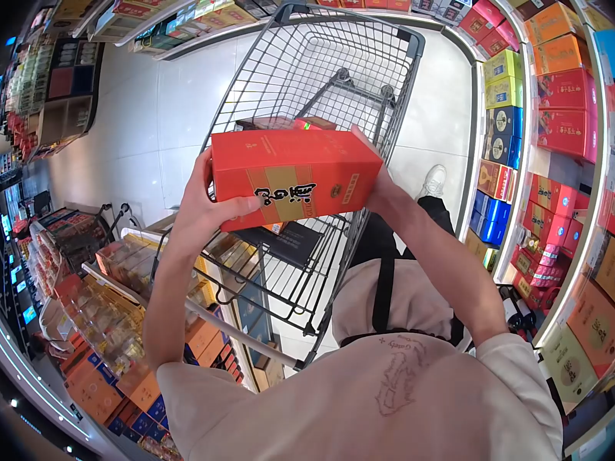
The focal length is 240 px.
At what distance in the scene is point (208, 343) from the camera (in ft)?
3.54

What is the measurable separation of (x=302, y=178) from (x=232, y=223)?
10.4cm

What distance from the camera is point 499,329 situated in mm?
226

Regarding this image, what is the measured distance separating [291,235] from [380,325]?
0.40m

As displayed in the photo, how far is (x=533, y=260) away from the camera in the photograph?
20.54 inches

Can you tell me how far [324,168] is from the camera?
284mm

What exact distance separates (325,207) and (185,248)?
0.20 metres

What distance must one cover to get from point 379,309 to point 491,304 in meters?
0.22

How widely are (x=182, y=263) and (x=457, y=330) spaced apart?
0.51m

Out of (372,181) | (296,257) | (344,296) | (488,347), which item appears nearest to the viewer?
(488,347)

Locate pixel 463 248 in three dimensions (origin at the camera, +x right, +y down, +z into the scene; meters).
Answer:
(0.217, 0.025, 0.279)

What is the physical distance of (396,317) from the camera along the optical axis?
1.284ft

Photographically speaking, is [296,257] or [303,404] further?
[296,257]

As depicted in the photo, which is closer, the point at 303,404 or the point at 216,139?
the point at 303,404

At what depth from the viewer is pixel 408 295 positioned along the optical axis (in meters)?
0.41

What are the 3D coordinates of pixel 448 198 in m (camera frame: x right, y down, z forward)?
(0.818, -0.186, 1.188)

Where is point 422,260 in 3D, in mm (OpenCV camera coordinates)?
(174, 46, 327)

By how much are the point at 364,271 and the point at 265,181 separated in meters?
0.35

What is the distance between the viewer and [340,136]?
0.35 meters

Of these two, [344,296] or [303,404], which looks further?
[344,296]

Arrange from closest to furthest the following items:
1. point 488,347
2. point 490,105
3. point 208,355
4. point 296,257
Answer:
1. point 488,347
2. point 296,257
3. point 490,105
4. point 208,355

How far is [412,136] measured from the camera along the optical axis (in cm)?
120.7

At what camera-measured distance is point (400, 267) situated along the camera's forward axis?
0.50 metres
